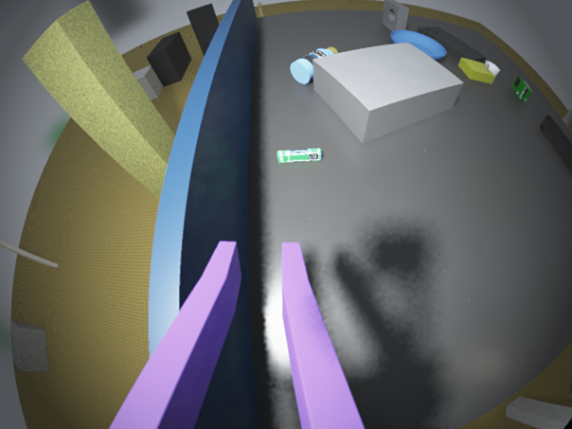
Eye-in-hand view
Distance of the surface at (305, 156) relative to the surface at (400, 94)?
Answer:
15.0cm
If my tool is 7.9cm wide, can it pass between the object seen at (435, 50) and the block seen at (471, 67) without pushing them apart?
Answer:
No
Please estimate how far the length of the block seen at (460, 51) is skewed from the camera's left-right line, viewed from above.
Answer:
63°
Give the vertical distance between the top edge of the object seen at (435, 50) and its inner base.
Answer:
2.5cm
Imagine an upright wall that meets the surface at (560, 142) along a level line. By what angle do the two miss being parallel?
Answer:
88°
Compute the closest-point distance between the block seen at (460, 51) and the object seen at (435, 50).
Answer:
4.6cm
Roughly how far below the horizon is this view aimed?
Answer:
66°
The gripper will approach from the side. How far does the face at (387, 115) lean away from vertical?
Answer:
0°
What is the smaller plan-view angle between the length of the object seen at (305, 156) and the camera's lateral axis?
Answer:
0°
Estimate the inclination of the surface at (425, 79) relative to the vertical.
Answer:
90°
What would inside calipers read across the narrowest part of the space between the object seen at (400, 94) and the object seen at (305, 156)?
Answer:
6.0cm
